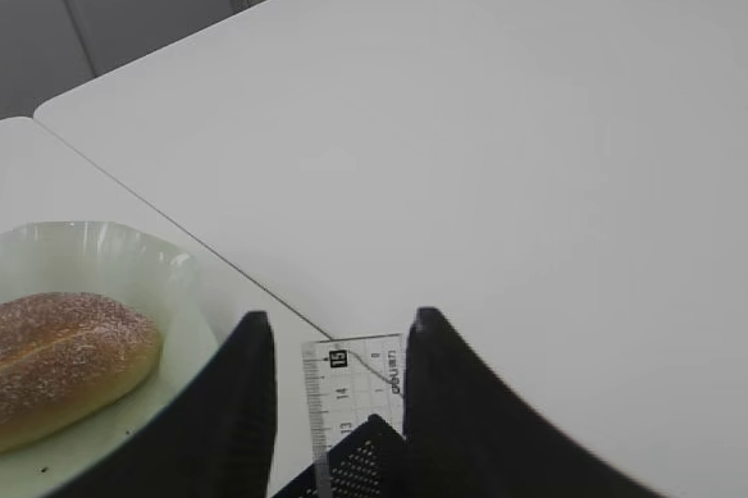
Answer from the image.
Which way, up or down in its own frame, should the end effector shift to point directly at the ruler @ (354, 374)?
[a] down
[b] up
[a] down

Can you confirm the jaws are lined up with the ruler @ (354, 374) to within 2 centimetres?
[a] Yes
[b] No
[b] No

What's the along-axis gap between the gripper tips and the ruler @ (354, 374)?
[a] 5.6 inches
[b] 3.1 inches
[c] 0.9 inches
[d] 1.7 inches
[d] 1.7 inches

